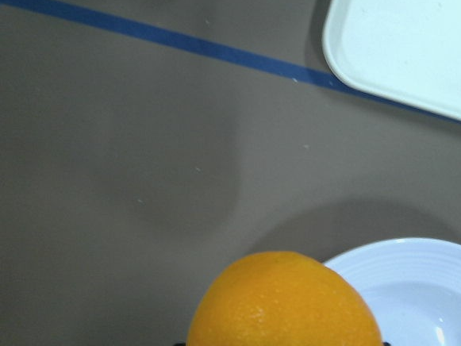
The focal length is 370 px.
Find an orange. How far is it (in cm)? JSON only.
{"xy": [278, 297], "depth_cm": 14.1}
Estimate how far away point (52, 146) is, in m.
0.226
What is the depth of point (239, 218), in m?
0.244
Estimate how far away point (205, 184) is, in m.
0.240
